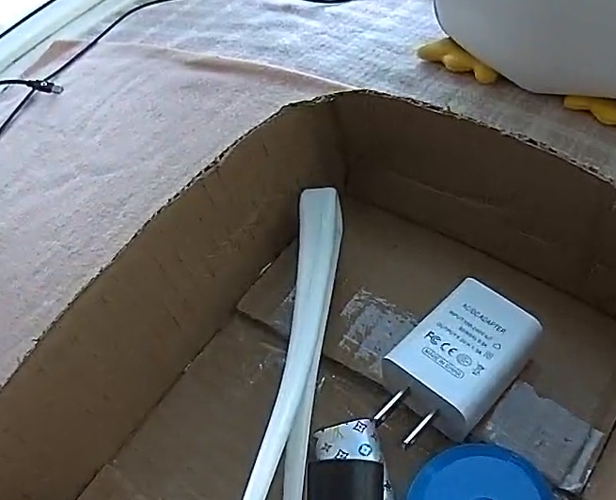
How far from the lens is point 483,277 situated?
0.232 meters

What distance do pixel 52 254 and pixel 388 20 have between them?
0.282m

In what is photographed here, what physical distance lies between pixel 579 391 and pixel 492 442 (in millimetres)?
40

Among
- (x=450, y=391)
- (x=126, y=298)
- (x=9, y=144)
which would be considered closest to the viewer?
(x=450, y=391)

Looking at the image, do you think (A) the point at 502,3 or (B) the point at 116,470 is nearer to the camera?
(B) the point at 116,470

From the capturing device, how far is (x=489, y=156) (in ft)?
0.692

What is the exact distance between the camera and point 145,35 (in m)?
0.469

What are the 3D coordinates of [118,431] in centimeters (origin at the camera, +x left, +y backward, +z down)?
(7.4, -20.9, 6.7)

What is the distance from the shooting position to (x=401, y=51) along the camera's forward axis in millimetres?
376

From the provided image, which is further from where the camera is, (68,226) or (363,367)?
(68,226)

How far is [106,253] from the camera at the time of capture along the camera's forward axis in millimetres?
290

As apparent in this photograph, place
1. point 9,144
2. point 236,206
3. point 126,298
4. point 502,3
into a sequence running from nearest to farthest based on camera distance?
point 126,298 < point 236,206 < point 502,3 < point 9,144

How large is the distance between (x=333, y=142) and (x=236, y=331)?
0.092 metres

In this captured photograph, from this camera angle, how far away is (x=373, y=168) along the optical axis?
0.257 m

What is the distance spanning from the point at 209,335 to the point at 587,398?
0.150 metres

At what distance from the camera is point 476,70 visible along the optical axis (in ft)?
1.107

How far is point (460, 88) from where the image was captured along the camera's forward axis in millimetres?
336

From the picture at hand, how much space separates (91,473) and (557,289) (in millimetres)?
200

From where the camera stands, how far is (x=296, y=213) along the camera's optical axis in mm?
256

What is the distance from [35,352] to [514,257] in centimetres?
18.5

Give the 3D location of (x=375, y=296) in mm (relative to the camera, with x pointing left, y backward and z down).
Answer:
(-27, -233, 19)

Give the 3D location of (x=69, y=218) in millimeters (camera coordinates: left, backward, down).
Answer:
(136, -318, -25)

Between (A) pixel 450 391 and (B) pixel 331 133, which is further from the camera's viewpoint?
(B) pixel 331 133
